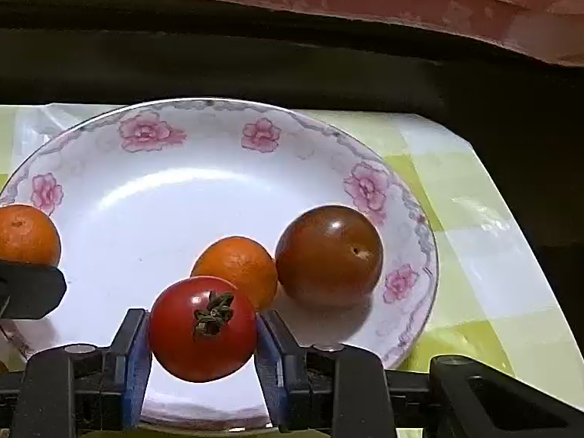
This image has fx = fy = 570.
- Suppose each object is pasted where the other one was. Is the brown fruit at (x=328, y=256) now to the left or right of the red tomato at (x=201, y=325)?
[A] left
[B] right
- [A]
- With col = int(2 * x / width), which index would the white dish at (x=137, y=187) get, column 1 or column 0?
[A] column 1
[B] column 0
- [B]
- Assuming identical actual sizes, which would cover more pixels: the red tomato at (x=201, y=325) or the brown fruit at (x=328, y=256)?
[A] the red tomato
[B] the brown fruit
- [A]
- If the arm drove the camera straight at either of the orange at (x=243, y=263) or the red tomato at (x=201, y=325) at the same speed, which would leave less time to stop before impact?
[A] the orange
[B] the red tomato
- [B]
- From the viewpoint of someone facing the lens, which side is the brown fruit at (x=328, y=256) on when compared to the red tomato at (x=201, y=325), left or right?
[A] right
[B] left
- [B]
